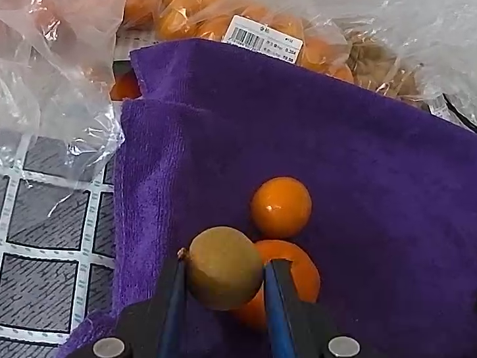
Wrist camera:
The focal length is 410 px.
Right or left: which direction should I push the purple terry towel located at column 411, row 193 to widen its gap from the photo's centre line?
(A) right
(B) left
A
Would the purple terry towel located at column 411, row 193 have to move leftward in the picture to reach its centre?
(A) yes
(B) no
A
